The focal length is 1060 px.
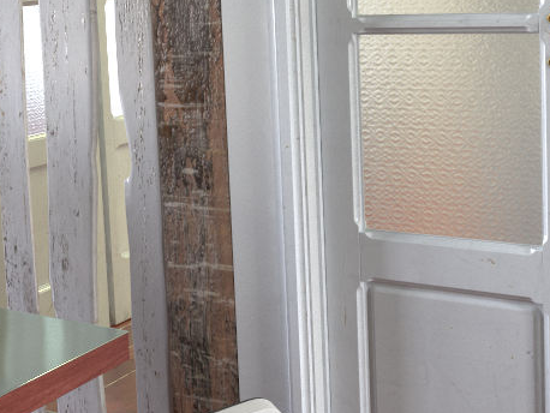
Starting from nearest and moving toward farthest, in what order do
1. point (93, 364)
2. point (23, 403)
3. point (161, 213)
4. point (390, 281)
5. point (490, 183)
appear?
1. point (23, 403)
2. point (93, 364)
3. point (490, 183)
4. point (390, 281)
5. point (161, 213)

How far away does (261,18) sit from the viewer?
2.12 metres

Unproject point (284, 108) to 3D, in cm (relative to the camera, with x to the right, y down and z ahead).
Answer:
(2, -19, 211)

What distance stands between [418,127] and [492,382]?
51cm

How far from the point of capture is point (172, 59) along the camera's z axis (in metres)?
2.25

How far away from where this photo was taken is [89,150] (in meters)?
2.48

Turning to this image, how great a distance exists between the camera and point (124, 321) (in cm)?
386

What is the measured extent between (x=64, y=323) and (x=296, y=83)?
0.76 m

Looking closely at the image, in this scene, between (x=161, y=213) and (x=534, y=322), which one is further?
(x=161, y=213)

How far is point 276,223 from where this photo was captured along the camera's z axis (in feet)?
7.20

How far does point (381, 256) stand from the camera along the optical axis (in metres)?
2.15

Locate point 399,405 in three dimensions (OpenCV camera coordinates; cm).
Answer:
(25, 40, 221)

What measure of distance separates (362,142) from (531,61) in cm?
38

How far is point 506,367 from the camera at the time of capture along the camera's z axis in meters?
2.08

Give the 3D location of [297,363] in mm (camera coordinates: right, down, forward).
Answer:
(44, 316, 2221)

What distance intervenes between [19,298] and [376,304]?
3.22 feet

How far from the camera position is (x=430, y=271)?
210 centimetres

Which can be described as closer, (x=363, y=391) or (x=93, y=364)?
(x=93, y=364)

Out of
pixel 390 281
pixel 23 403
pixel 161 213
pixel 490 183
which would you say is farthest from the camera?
pixel 161 213

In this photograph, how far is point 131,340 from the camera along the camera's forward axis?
12.0 feet

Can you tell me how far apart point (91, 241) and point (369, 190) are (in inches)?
29.1

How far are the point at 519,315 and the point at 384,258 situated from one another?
28 centimetres
